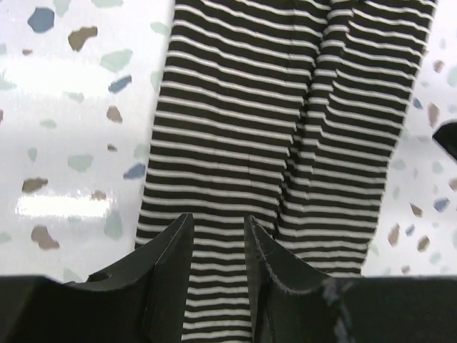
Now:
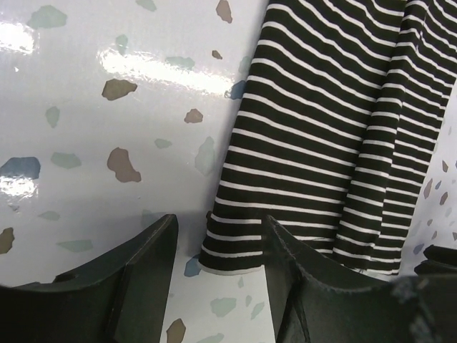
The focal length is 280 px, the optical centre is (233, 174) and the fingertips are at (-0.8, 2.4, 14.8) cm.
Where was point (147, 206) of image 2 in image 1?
[67, 265]
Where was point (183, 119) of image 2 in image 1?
[89, 199]
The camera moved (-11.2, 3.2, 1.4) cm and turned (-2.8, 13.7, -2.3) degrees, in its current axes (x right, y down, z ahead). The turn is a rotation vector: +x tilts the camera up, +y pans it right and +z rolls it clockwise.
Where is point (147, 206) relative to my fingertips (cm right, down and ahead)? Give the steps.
In image 1: (67, 265)
Lens distortion: small
Without the rotation = (67, 265) rotated by (2.8, -13.7, 2.3) degrees = (-41, 257)
Shift in x = -41 - 147 = -188 px
Pixels from centre = -41 - 233 = -274 px
Depth = (focal length · move right - pixels from centre · move ahead) / shift = (280 · (-11.2) - (-274) · 1.4) / (-188) = (-3136 - (-383.6)) / (-188) = -2752.4 / (-188) = 14.6 cm
Right of the camera = (x - centre x) · depth / focal length = (147 - 233) · 14.6 / 280 = -4.5 cm
Down from the camera = (y - centre y) · depth / focal length = (206 - 174) · 14.6 / 280 = 1.7 cm
Offset = (right, down, depth) - fingertips = (-4.5, 1.7, 14.6) - (-0.8, 2.4, 14.8) = (-3.7, -0.7, -0.2) cm
Is that point where the fingertips would close? maybe
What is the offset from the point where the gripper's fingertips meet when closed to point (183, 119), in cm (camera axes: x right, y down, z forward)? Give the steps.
In image 1: (89, 199)
Lens distortion: small
Without the rotation = (89, 199) rotated by (2.8, -13.7, 2.3) degrees = (-10, 180)
Shift in x = -10 - 183 = -193 px
Pixels from centre = -10 - 233 = -243 px
Depth = (focal length · move right - pixels from centre · move ahead) / shift = (280 · (-11.2) - (-243) · 1.4) / (-193) = (-3136 - (-340.2)) / (-193) = -2795.8 / (-193) = 14.5 cm
Right of the camera = (x - centre x) · depth / focal length = (183 - 233) · 14.5 / 280 = -2.6 cm
Down from the camera = (y - centre y) · depth / focal length = (119 - 174) · 14.5 / 280 = -2.8 cm
Offset = (right, down, depth) - fingertips = (-2.6, -2.8, 14.5) - (-0.8, 2.4, 14.8) = (-1.8, -5.2, -0.3) cm
Is that point where the fingertips would close? no
